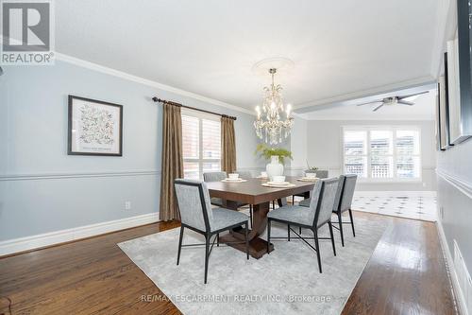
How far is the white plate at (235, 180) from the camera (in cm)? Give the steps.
Edge pixels: (221, 180), (246, 180)
True size ~ 34.3 cm
Apparent size = 246 - 221 = 25 px
Focal length ~ 210 px
Distance = focal length * true size / apparent size = 210 * 34.3 / 25 = 288.1 cm
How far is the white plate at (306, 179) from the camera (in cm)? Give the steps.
Edge pixels: (297, 179), (318, 179)
True size ~ 29.4 cm
Apparent size = 318 - 297 = 21 px
Distance = focal length * true size / apparent size = 210 * 29.4 / 21 = 294.0 cm
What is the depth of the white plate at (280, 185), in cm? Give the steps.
Edge pixels: (261, 184), (295, 185)
True size ~ 37.9 cm
Apparent size = sqrt((295 - 261)**2 + (185 - 184)**2) = 34 px
Distance = focal length * true size / apparent size = 210 * 37.9 / 34 = 234.1 cm
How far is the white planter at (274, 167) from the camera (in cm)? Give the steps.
Edge pixels: (272, 155), (272, 179)
True size ~ 32.1 cm
Apparent size = 179 - 155 = 24 px
Distance = focal length * true size / apparent size = 210 * 32.1 / 24 = 280.9 cm
